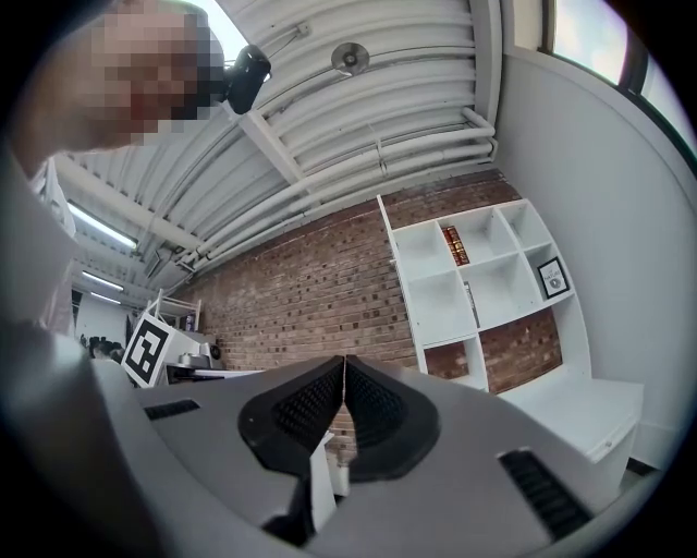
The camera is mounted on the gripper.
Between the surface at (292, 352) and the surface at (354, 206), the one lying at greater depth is the surface at (354, 206).
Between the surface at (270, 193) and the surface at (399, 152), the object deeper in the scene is the surface at (270, 193).
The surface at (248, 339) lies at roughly 1.44 metres from the camera.
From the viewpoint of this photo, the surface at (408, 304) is 0.50 metres away.
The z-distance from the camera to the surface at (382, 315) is 1.11 metres.
